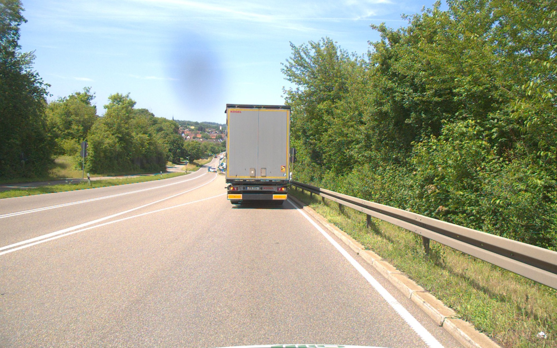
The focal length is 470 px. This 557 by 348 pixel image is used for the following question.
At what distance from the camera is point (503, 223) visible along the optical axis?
8.85 m

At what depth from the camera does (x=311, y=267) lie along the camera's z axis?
7.49 meters

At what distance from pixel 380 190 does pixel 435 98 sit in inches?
225

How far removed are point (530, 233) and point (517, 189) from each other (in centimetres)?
72

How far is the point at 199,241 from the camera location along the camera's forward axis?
9870 mm

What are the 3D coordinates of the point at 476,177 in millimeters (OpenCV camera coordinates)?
(4345, 141, 10521)

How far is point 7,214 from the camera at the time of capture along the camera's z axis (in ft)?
48.7

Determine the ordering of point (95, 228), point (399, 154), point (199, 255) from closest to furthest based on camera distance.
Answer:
point (199, 255), point (95, 228), point (399, 154)

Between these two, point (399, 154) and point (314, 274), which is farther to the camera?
point (399, 154)

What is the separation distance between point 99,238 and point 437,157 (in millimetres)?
8227

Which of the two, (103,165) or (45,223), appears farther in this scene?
(103,165)

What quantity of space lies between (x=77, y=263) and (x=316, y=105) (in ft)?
84.0

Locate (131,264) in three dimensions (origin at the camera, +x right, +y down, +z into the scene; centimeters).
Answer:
(-240, 141, 743)

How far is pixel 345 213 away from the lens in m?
15.2

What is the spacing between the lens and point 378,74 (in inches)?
646

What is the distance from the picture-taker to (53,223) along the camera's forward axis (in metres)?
12.7

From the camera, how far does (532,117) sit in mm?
8399

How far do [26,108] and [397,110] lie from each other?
3387cm

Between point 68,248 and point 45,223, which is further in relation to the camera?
point 45,223

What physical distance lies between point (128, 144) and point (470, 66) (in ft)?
242

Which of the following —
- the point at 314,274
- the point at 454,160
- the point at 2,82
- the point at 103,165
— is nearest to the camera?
the point at 314,274

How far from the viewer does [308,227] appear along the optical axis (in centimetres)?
1275

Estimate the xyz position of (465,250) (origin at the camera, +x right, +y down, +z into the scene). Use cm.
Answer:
(225, 94, 579)
